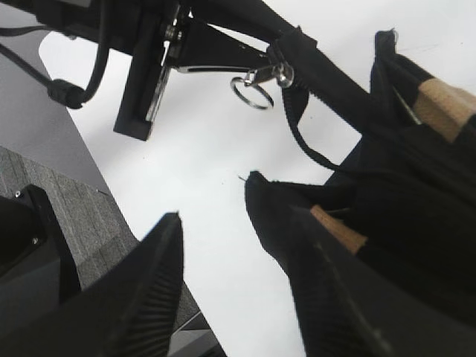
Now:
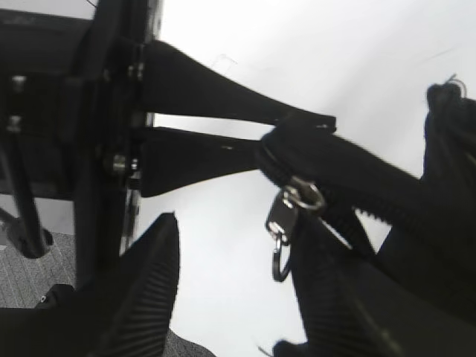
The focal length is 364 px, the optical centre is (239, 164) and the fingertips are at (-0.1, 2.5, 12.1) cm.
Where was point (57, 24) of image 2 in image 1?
out of view
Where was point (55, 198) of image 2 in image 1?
[120, 50]
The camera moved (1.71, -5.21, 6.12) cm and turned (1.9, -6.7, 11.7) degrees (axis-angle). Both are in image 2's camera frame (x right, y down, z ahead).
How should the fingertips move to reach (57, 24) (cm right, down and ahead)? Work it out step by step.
In image 1: out of view, so can't triangulate
Estimated depth ≈ 12.4 cm
Right of the camera = (x - centre x) * depth / focal length = (57 - 239) * 12.4 / 364 = -6.2 cm
Down from the camera = (y - centre y) * depth / focal length = (24 - 164) * 12.4 / 364 = -4.8 cm
From the fingertips = (right, down, depth) - fingertips = (-6.2, -4.8, 12.4) - (-0.1, 2.5, 12.1) = (-6.1, -7.3, 0.3) cm
If I closed now, would that point be between the fingertips? no
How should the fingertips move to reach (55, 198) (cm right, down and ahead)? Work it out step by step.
In image 1: (120, 50)
Lens distortion: small
Corrected for the turn = (120, 50) rotated by (-1.9, 6.7, -11.7) degrees = (148, 88)
Shift in y = 88 - 198 = -110 px
Pixels from centre = 88 - 164 = -76 px
Depth = (focal length * move down - pixels from centre * move ahead) / shift = (364 * (-5.21) - (-76) * 6.12) / (-110) = (-1896.44 - (-465.12)) / (-110) = -1431.32 / (-110) = 13.0 cm
Right of the camera = (x - centre x) * depth / focal length = (55 - 239) * 13.0 / 364 = -6.6 cm
Down from the camera = (y - centre y) * depth / focal length = (198 - 164) * 13.0 / 364 = 1.2 cm
From the fingertips = (right, down, depth) - fingertips = (-6.6, 1.2, 13.0) - (-0.1, 2.5, 12.1) = (-6.5, -1.3, 0.9) cm
If I closed now, would that point be between the fingertips? no
